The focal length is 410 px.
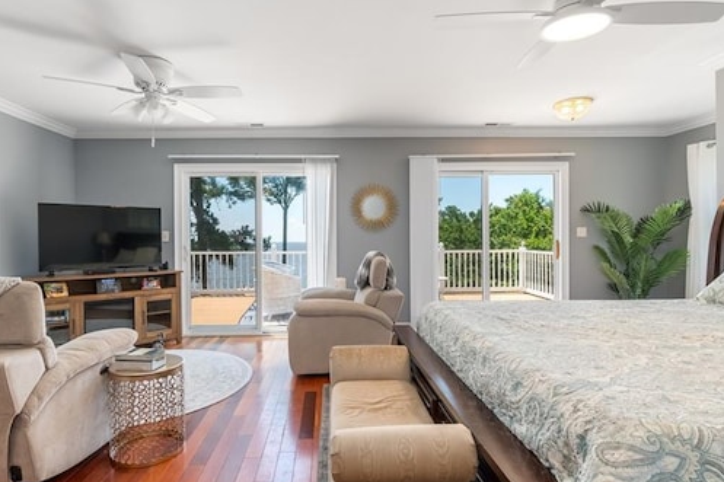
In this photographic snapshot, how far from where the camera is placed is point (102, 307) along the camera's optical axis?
4.08 m

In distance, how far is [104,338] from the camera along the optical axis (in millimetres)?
2159

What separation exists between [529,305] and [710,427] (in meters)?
1.70

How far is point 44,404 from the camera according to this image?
5.67 ft

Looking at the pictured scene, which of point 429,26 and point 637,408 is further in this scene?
point 429,26

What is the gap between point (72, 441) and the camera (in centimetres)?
190

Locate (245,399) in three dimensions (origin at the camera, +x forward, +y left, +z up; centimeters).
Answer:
(294, 87, -118)

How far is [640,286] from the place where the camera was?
4.66 m

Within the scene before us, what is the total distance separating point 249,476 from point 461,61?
9.84ft

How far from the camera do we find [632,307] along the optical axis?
262 cm

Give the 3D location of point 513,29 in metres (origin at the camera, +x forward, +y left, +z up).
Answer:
(2.60, -0.92, 1.30)

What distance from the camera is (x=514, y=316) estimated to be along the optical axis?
229 centimetres

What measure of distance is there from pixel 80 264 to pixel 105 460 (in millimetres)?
2619

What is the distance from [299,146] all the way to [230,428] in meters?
3.35

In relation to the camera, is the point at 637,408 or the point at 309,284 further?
the point at 309,284

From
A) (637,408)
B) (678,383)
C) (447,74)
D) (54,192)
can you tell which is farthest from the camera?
(54,192)

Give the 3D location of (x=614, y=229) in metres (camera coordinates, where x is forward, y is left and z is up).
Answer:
(4.79, -2.82, 0.13)

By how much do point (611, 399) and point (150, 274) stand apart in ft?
14.2

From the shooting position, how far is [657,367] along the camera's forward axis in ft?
4.64

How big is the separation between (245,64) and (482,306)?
2.41 meters

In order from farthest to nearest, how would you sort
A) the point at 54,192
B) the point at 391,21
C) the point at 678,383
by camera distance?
the point at 54,192
the point at 391,21
the point at 678,383

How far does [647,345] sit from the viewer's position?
1.71 m

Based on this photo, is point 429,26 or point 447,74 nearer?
point 429,26
